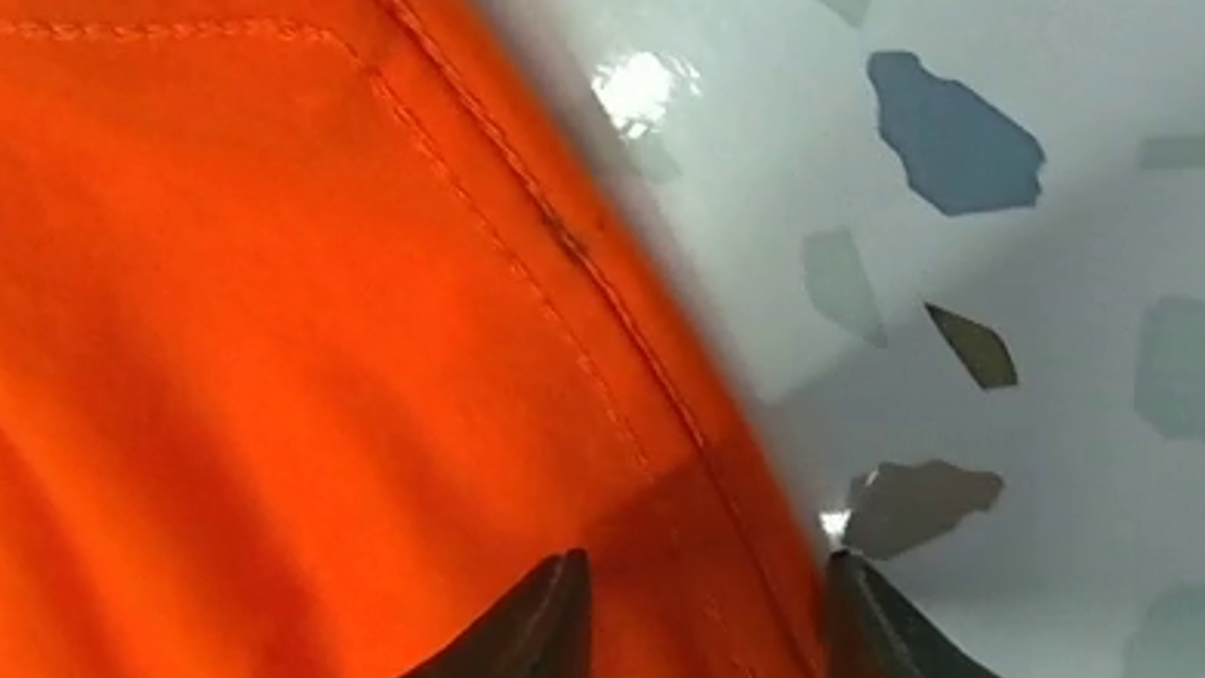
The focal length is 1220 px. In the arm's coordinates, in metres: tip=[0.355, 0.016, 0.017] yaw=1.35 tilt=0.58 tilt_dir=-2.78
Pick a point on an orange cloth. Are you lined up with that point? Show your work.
Orange cloth: at (180, 328)
Where the gripper would land: (716, 570)
Gap right in the image ≈ -0.074 m
Gap up in the image ≈ 0.025 m
Image right, in the arm's axes = (cos(yaw), sin(yaw)) = (cos(1.35), sin(1.35)) = (0.219, 0.976)
Image up, in the arm's axes = (-sin(yaw), cos(yaw)) = (-0.976, 0.219)
Move = gap right × image right + gap up × image up = -0.074 × (0.219, 0.976) + 0.025 × (-0.976, 0.219) = (-0.041, -0.067) m
Goal = tip + move = (0.355, 0.016) + (-0.041, -0.067) = (0.314, -0.051) m
Length of the move = √((-0.041)² + (-0.067)²) = 0.079 m
Lined up (within 0.02 m)? 0.079 ≥ 0.02, so no
